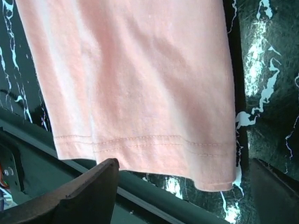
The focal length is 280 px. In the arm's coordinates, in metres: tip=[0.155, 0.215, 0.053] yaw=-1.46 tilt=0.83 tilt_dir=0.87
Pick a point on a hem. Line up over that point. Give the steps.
Hem: pixel (145, 154)
Spot straight below the gripper: (205, 153)
Offset right in the image ≈ -0.058 m
Offset up in the image ≈ -0.017 m
Image right, in the arm's axes = (cos(yaw), sin(yaw)) = (cos(-1.46), sin(-1.46)) = (0.111, -0.994)
Image up, in the arm's axes = (-sin(yaw), cos(yaw)) = (0.994, 0.111)
Move = offset right * image right + offset up * image up = -0.058 * (0.111, -0.994) + (-0.017) * (0.994, 0.111) = (-0.023, 0.056) m
New position = tip + move = (0.155, 0.215) + (-0.023, 0.056) = (0.132, 0.271) m
Length of the move = sqrt((-0.023)^2 + 0.056^2) = 0.061 m
Lined up before the move (within 0.02 m)? 0.061 >= 0.02, so no
